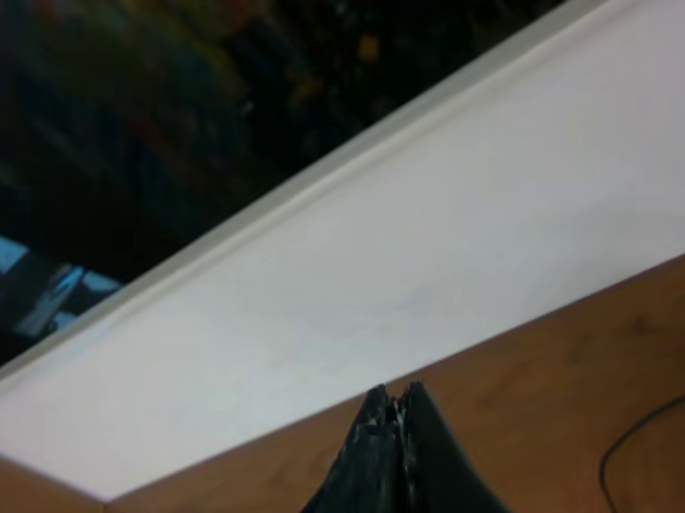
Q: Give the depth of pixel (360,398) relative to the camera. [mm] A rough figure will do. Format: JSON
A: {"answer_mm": 799}
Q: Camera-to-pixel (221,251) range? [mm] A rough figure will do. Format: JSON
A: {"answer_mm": 637}
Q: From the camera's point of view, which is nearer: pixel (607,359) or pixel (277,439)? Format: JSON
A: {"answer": "pixel (607,359)"}
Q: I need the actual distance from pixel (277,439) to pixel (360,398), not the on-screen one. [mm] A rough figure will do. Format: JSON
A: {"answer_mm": 184}
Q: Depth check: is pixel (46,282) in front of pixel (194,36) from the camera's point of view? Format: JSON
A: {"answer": true}
